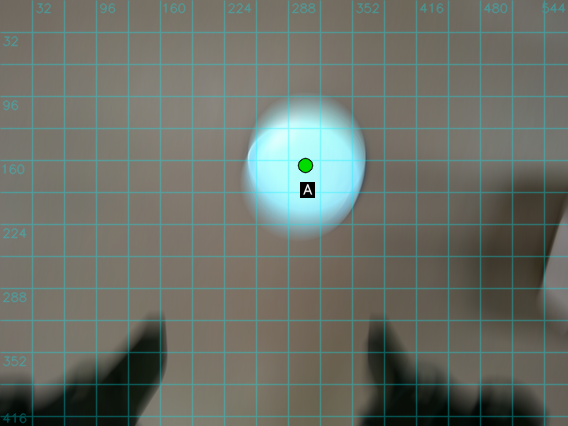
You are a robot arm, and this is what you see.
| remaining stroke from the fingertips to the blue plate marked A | 16 in |
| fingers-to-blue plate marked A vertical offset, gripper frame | up by 4 in |
